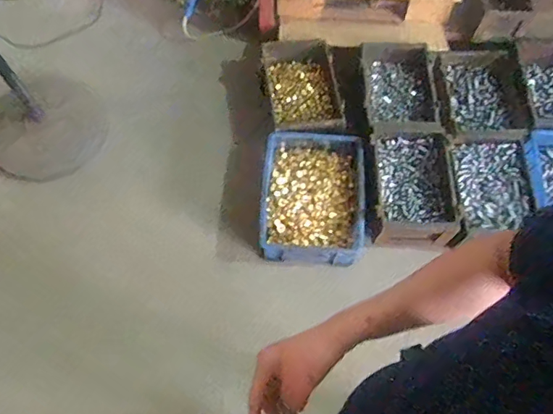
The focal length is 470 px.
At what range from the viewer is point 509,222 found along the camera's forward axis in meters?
1.493

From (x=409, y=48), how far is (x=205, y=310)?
3.946ft

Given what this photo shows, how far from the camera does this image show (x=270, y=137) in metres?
1.617

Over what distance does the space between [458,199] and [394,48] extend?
638 millimetres

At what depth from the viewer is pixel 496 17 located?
173.2cm

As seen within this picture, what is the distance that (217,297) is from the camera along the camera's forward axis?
1.533 m

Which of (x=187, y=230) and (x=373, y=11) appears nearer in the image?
(x=187, y=230)

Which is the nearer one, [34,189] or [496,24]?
[34,189]

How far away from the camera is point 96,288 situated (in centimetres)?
150.3

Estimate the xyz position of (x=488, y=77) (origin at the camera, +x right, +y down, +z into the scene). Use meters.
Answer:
(0.816, -0.497, 1.774)

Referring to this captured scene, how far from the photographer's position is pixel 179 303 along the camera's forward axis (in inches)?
60.05

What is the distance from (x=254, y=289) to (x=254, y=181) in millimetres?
371

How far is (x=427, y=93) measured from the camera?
66.38 inches

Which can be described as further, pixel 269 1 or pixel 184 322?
pixel 269 1

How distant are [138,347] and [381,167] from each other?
3.192ft

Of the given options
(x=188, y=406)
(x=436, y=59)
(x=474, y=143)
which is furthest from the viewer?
(x=436, y=59)

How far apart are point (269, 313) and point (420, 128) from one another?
832 mm

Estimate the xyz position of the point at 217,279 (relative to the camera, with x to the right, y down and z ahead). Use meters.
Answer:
(-0.195, 0.237, 1.535)

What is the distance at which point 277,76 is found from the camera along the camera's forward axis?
170.5cm

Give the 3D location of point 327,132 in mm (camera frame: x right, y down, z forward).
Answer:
(176, -254, 1588)

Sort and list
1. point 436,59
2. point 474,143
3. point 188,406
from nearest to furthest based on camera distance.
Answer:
point 188,406, point 474,143, point 436,59

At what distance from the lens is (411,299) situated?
0.481 metres

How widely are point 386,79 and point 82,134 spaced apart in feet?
3.726
